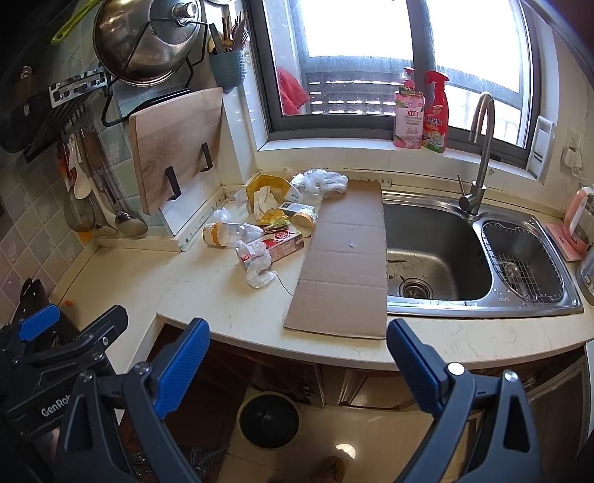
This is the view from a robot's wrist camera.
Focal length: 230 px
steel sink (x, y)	(x=438, y=252)
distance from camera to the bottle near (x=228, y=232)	0.528 meters
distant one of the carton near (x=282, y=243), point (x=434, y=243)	point (x=434, y=243)
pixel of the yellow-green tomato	not found
